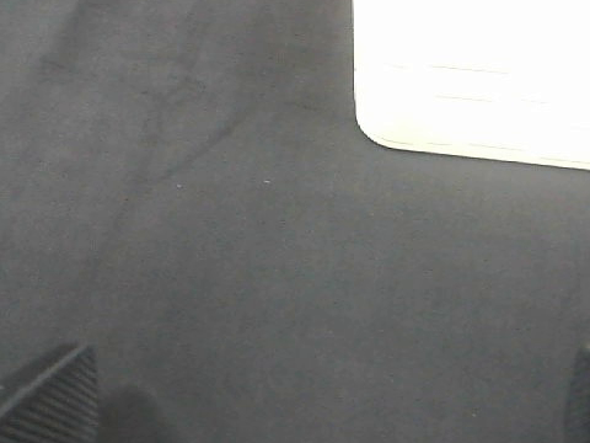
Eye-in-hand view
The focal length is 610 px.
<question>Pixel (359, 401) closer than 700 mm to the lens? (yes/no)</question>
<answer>Yes.</answer>
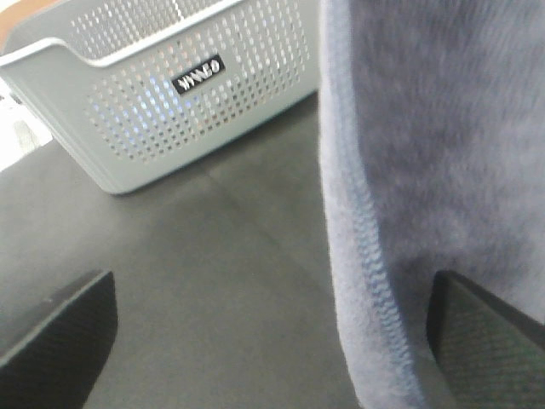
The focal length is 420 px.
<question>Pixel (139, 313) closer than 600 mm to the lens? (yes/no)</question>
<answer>Yes.</answer>
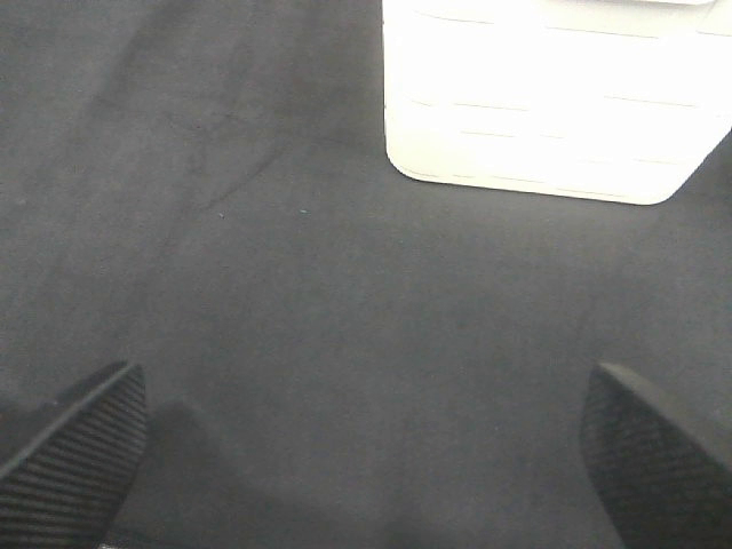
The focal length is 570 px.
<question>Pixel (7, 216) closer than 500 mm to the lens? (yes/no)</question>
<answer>Yes.</answer>
